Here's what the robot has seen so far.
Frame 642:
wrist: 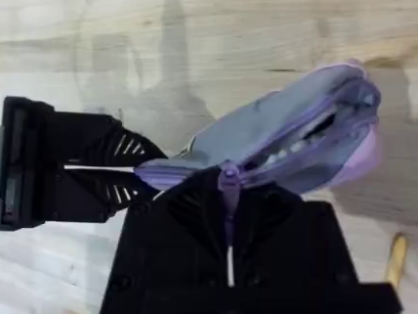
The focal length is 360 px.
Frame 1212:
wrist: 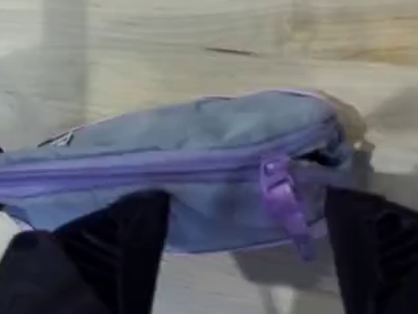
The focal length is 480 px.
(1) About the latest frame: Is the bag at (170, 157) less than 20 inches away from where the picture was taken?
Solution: yes
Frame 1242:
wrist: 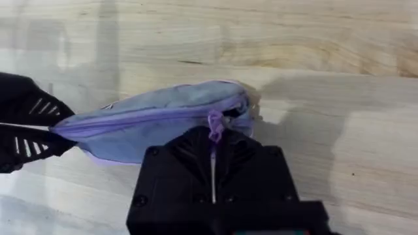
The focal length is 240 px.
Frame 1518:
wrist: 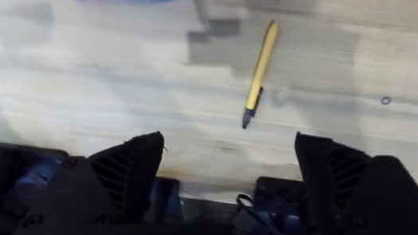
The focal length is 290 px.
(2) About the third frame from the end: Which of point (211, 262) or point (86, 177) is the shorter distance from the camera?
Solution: point (86, 177)
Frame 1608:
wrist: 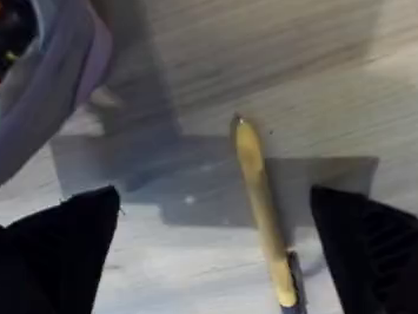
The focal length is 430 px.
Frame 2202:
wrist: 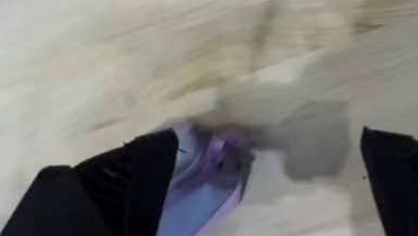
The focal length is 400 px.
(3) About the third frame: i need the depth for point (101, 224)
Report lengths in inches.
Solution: 13.0 inches
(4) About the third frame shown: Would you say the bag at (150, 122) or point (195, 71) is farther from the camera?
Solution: point (195, 71)
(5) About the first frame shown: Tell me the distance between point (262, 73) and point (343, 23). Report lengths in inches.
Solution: 3.5 inches
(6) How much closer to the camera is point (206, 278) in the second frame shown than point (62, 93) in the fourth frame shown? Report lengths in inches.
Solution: 4.1 inches
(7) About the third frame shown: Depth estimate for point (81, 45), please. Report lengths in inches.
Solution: 13.1 inches
